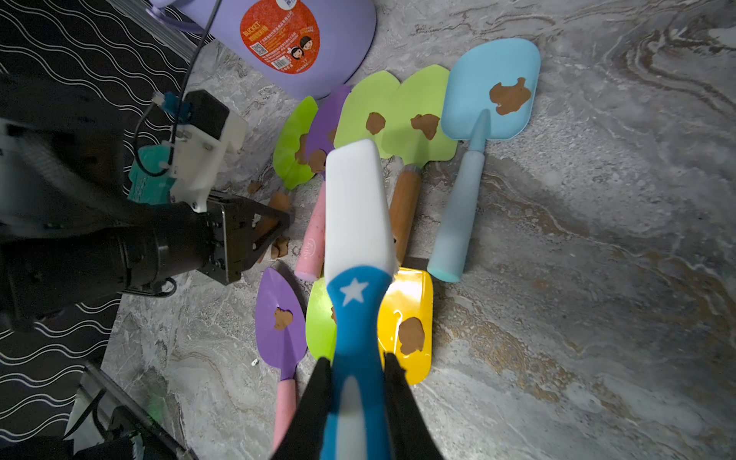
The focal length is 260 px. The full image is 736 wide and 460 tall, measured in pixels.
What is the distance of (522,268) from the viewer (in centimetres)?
19.0

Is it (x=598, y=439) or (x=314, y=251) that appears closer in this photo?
(x=598, y=439)

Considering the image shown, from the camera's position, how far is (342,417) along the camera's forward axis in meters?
0.069

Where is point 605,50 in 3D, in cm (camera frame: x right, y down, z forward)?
(19.1, -12.4, 19.7)

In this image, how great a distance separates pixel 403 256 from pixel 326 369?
144mm

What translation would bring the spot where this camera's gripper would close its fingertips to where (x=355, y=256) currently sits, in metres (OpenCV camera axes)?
(-0.005, -0.038, 0.024)

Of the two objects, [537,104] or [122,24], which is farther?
[122,24]

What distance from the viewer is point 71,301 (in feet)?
0.518

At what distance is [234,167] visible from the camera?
1.406ft

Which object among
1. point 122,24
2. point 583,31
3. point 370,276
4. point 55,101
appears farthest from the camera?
point 122,24

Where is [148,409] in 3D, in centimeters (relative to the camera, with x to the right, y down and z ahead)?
(-31.5, 26.1, 38.9)

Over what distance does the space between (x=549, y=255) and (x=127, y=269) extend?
295mm

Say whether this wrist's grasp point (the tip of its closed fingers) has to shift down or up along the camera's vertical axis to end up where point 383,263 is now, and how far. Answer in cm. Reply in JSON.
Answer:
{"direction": "up", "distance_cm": 3.5}

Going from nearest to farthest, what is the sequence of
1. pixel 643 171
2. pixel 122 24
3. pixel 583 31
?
pixel 643 171, pixel 583 31, pixel 122 24

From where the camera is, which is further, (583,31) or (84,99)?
(583,31)

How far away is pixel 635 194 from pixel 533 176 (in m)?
0.058

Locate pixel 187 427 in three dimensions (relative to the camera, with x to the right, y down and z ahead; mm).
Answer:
(-221, 247, 336)

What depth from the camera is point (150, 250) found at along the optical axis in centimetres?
18.6

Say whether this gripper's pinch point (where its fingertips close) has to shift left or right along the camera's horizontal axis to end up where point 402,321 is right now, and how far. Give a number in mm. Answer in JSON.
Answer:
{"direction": "right", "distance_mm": 34}

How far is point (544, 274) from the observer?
0.183 m

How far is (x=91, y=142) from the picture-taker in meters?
0.132

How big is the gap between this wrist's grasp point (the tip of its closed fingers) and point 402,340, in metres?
0.133

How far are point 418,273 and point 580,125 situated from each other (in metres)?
0.160

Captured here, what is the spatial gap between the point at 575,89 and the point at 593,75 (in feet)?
0.045

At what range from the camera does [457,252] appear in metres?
0.190

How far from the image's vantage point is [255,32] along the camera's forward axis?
9.96 inches

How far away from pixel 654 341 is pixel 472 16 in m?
0.292
